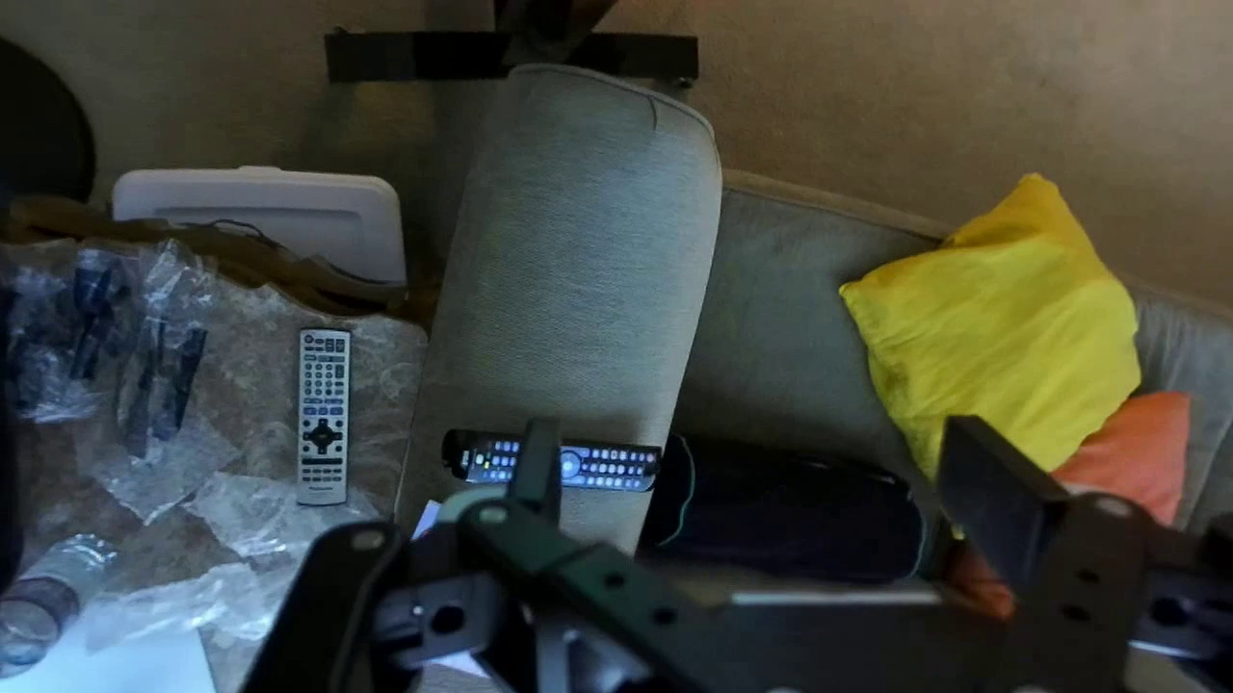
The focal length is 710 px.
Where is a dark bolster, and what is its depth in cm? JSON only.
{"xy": [799, 510], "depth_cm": 92.5}
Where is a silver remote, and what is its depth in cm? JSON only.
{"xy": [323, 420], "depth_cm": 76.1}
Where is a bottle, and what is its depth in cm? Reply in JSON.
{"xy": [48, 601], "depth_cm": 64.3}
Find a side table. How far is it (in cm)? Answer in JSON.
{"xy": [381, 386], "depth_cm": 79.0}
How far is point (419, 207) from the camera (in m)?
1.264
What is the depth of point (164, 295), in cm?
68.3
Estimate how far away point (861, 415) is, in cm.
105.5
